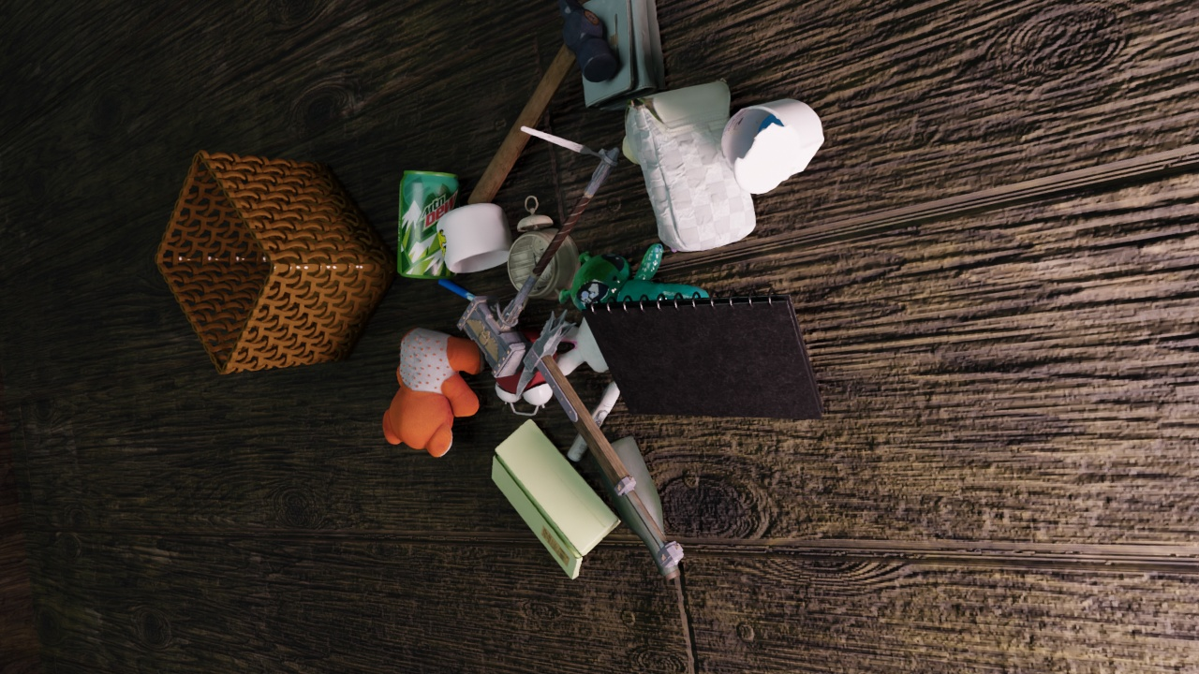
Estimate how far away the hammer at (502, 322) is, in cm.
102.8
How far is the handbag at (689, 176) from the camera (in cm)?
92.7
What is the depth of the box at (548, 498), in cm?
112.2
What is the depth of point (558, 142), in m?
0.966
